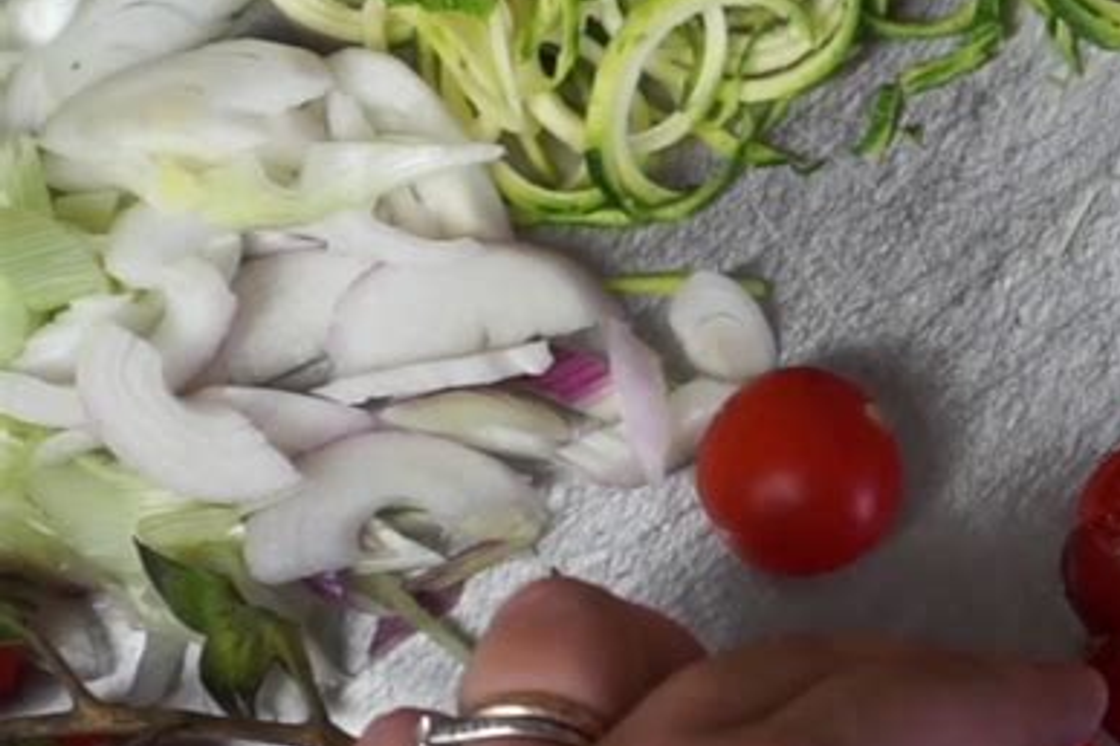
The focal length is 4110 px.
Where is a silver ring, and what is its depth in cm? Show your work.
Position in the image: (507, 727)
Opposite edges: (415, 738), (606, 718)
Span in pixels = sqrt((606 - 415)**2 + (738 - 718)**2) = 192 px
Real span ~ 2.1 cm
Distance from the camera = focal length * real span / span in pixels = 4110 * 2.1 / 192 = 45.0 cm
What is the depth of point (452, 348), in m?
0.585
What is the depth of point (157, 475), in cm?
57.5
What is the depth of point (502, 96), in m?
0.587
